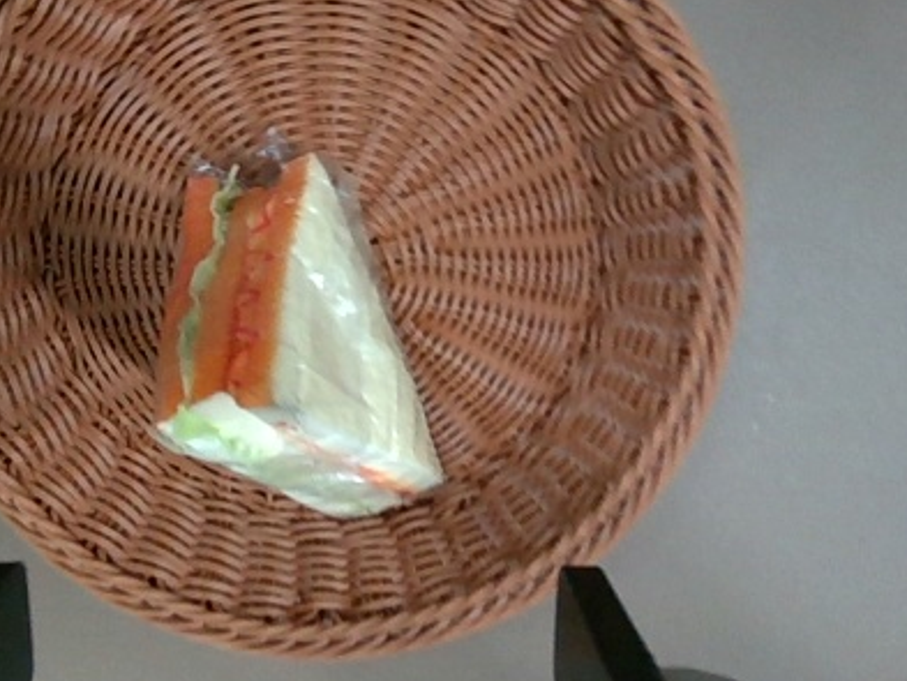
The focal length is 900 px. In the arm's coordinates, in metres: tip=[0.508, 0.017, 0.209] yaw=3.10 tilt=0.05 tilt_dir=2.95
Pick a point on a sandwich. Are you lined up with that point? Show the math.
Sandwich: pixel (285, 342)
Where the gripper would land: (306, 426)
Gap right in the picture ≈ -0.006 m
Gap up in the picture ≈ 0.024 m
Picture right, in the arm's axes = (cos(yaw), sin(yaw)) = (cos(3.10), sin(3.10)) = (-0.999, 0.042)
Picture up, in the arm's axes = (-sin(yaw), cos(yaw)) = (-0.042, -0.999)
Move = gap right × picture right + gap up × picture up = -0.006 × (-0.999, 0.042) + 0.024 × (-0.042, -0.999) = (0.005, -0.024) m
Goal = tip + move = (0.508, 0.017) + (0.005, -0.024) = (0.513, -0.007) m
Distance to move = √(0.005² + (-0.024)²) = 0.025 m
Lined up (within 0.02 m)? 0.025 ≥ 0.02, so no
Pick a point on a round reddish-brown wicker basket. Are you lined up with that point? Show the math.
Round reddish-brown wicker basket: pixel (545, 51)
Where the gripper would land: (306, 426)
Gap right in the picture ≈ 0.089 m
Gap up in the picture ≈ 0.111 m
Picture right, in the arm's axes = (cos(yaw), sin(yaw)) = (cos(3.10), sin(3.10)) = (-0.999, 0.042)
Picture up, in the arm's axes = (-sin(yaw), cos(yaw)) = (-0.042, -0.999)
Move = gap right × picture right + gap up × picture up = 0.089 × (-0.999, 0.042) + 0.111 × (-0.042, -0.999) = (-0.094, -0.107) m
Goal = tip + move = (0.508, 0.017) + (-0.094, -0.107) = (0.414, -0.090) m
Distance to move = √((-0.094)² + (-0.107)²) = 0.142 m
Lined up (within 0.02 m)? 0.142 ≥ 0.02, so no
